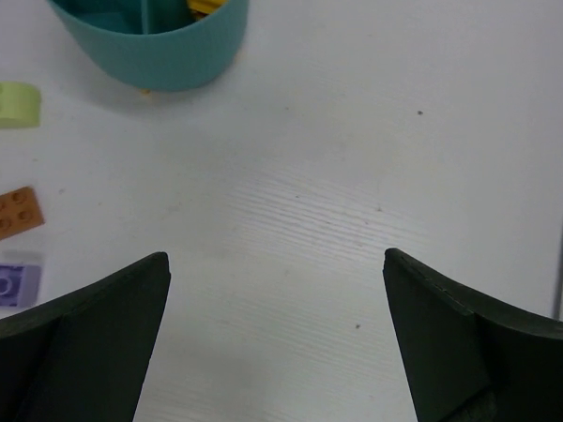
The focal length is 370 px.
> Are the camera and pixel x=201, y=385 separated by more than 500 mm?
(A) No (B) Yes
A
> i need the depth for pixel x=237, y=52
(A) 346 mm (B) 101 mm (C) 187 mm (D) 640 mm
A
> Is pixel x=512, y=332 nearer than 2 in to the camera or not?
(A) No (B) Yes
A
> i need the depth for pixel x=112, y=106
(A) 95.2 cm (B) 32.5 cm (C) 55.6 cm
B
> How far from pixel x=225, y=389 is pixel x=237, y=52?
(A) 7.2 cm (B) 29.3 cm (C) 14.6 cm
B
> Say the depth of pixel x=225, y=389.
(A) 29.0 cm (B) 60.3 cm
A
